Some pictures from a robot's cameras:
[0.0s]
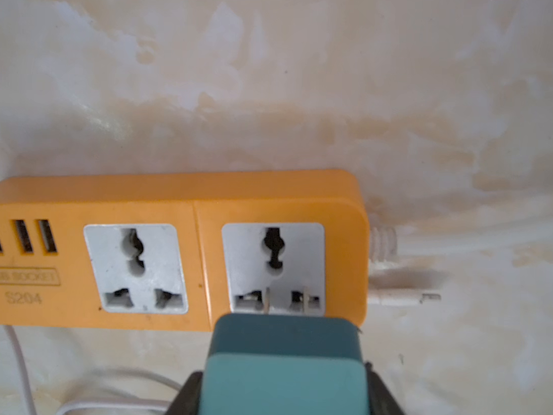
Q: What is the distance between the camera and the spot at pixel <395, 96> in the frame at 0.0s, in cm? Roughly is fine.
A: The z-distance from the camera to the spot at pixel <395, 96> in the frame at 0.0s is 12 cm.
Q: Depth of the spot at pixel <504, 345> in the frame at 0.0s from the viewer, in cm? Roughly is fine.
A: Measured from the camera, the spot at pixel <504, 345> in the frame at 0.0s is 15 cm away.
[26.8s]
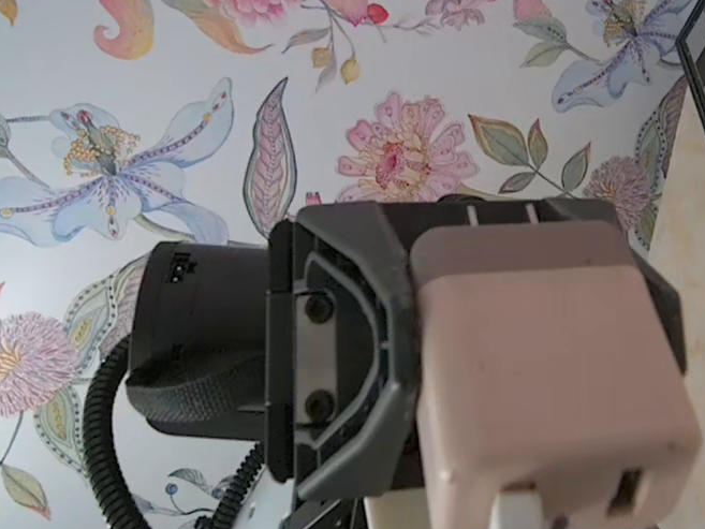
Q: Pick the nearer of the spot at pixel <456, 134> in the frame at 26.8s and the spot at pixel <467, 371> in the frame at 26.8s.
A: Weighing the spot at pixel <456, 134> in the frame at 26.8s against the spot at pixel <467, 371> in the frame at 26.8s for camera distance, the nearer is the spot at pixel <467, 371> in the frame at 26.8s.
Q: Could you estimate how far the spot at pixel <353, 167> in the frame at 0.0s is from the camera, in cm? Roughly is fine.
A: Seen from the camera, the spot at pixel <353, 167> in the frame at 0.0s lies at a depth of 13 cm.
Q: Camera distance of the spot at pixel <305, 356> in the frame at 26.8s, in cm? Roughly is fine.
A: The spot at pixel <305, 356> in the frame at 26.8s lies at roughly 17 cm from the camera.
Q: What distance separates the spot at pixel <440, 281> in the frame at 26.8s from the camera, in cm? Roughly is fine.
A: In camera coordinates, the spot at pixel <440, 281> in the frame at 26.8s has a depth of 11 cm.
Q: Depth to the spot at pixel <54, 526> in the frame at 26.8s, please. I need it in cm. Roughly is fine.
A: The spot at pixel <54, 526> in the frame at 26.8s sits 86 cm from the camera.
